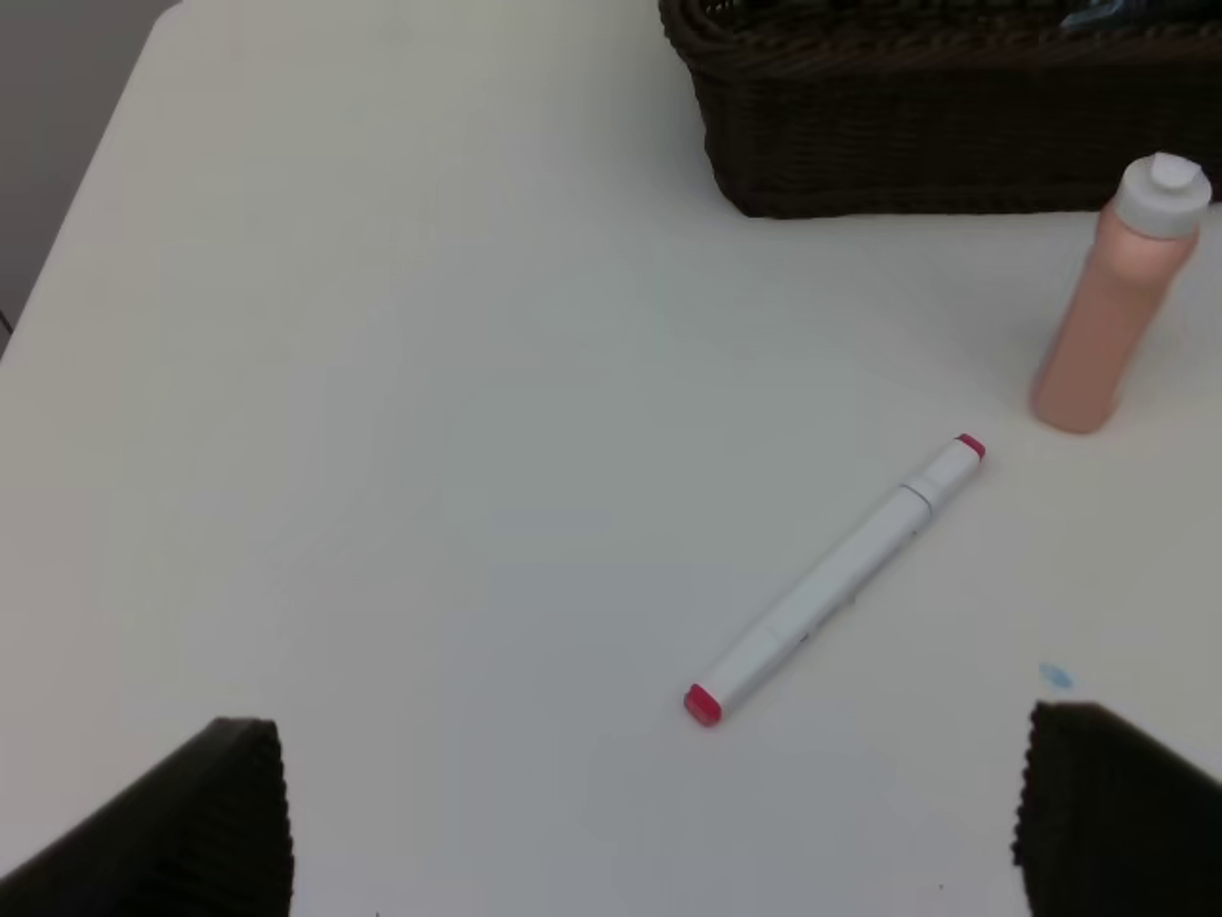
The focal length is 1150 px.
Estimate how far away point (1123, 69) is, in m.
0.420
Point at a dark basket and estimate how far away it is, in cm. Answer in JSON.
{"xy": [917, 134], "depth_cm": 45.7}
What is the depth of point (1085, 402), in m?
0.416
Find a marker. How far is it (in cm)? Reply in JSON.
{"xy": [835, 579], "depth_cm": 38.3}
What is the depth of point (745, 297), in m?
0.483
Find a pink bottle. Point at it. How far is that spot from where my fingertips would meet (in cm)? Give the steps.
Where the fingertips would meet: at (653, 748), depth ≈ 12.4 cm
Pink bottle: at (1112, 308), depth ≈ 37.7 cm
Ahead = object depth - fingertip depth = 37.7 - 12.4 = 25.3 cm
Right of the fingertips ≈ 15.5 cm
Down from the fingertips ≈ -8.1 cm
Distance = √(ahead² + right² + down²) = √(25.3² + 15.5² + (-8.1)²) = 30.8 cm
